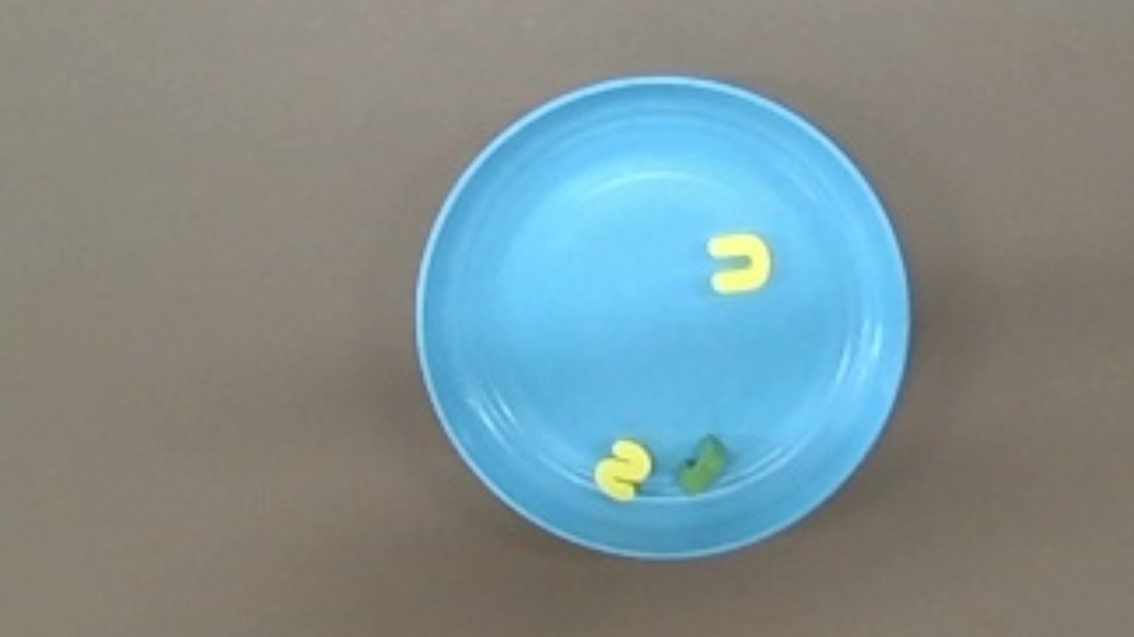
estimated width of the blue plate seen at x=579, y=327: 19.7 centimetres
